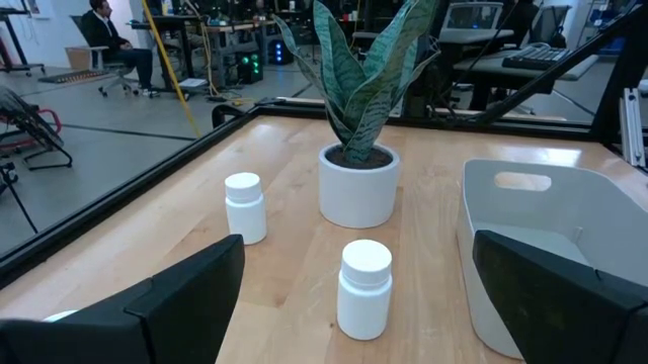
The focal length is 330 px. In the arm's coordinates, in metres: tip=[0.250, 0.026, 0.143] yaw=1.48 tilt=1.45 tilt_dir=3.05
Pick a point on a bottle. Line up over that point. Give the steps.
Bottle: pixel (366, 272)
Spot straight below the gripper: below the picture
Offset right in the picture ≈ 0.019 m
Offset up in the picture ≈ 0.086 m
Picture right, in the arm's axes = (cos(yaw), sin(yaw)) = (cos(1.48), sin(1.48)) = (0.091, 0.996)
Picture up, in the arm's axes = (-sin(yaw), cos(yaw)) = (-0.996, 0.091)
Move = offset right × picture right + offset up × picture up = 0.019 × (0.091, 0.996) + 0.086 × (-0.996, 0.091) = (-0.084, 0.027) m
New position = tip + move = (0.250, 0.026) + (-0.084, 0.027) = (0.166, 0.053) m
Length of the move = √((-0.084)² + 0.027²) = 0.088 m
Lined up before the move (within 0.02 m)? 0.088 ≥ 0.02, so no
